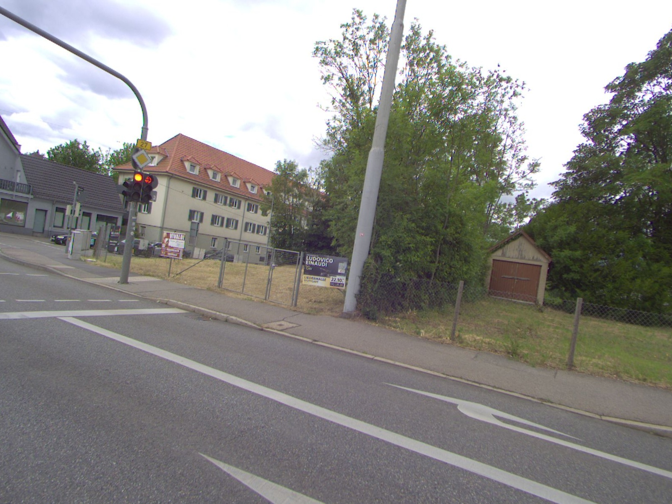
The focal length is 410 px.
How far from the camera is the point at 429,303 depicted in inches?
532

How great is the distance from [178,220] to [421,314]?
45.2 meters

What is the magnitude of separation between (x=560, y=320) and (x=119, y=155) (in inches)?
2366

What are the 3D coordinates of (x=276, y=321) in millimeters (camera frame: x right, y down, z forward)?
(-1335, 1501, 9283)

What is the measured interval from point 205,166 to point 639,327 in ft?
167

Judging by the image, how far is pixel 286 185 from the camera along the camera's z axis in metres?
44.6

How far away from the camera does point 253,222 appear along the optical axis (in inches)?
2486

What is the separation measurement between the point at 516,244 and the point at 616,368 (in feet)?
52.6

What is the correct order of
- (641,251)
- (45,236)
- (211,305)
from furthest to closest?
(45,236), (641,251), (211,305)

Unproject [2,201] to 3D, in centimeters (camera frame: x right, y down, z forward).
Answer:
(-3146, -460, 3855)

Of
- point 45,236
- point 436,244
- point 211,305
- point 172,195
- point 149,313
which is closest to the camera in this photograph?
point 149,313

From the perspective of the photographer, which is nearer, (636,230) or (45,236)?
(636,230)

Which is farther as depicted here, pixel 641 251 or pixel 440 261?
pixel 641 251

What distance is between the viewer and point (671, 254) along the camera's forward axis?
2127 cm

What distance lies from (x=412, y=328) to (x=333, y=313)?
7.03 feet

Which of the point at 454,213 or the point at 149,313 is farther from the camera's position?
the point at 454,213

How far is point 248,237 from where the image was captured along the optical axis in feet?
205

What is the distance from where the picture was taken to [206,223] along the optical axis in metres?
55.0

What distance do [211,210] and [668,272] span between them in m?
48.6

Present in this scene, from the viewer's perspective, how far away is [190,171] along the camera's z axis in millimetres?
52541

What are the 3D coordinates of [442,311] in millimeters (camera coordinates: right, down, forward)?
(3435, 1872, 13456)

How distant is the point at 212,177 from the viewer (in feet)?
183

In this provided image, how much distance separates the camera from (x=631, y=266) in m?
20.3
